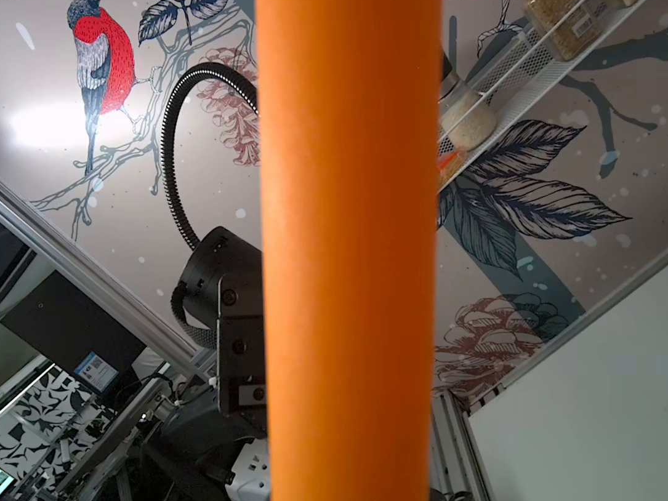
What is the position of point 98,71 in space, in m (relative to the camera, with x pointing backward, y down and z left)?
(-0.639, -0.256, 0.359)

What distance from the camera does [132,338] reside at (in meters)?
0.91

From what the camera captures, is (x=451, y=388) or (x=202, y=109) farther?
(x=451, y=388)

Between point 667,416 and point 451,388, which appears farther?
point 451,388

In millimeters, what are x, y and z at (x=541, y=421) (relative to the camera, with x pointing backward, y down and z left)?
(-581, 225, -294)

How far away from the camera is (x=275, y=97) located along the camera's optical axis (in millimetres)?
53

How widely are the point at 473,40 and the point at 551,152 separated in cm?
20.2

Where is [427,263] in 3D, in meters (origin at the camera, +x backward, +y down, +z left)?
(-0.055, 0.002, -0.013)

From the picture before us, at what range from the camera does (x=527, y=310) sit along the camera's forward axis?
2.378 feet

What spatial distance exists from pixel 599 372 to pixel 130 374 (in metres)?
0.88

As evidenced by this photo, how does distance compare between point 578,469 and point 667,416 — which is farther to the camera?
point 578,469

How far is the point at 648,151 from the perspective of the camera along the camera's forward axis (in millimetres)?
632

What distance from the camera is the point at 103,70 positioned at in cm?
63.8

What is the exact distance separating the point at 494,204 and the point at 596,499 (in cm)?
39.5

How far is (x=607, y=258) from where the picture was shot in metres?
0.69

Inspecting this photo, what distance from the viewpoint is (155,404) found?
94.3cm

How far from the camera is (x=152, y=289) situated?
0.75 metres

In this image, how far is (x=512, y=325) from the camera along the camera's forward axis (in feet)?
2.41

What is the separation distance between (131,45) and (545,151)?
651 mm

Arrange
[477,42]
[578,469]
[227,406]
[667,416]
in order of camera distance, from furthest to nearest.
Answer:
1. [477,42]
2. [578,469]
3. [667,416]
4. [227,406]

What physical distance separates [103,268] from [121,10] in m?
0.39

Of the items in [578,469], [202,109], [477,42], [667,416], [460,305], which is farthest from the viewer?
[460,305]

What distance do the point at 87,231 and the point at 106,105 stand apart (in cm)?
20.3
